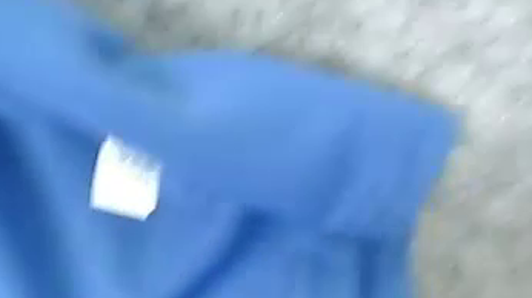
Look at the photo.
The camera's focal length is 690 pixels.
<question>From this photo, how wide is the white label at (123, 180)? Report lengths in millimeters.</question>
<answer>It measures about 17mm.</answer>
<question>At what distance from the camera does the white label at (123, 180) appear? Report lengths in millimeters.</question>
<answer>About 188mm.</answer>
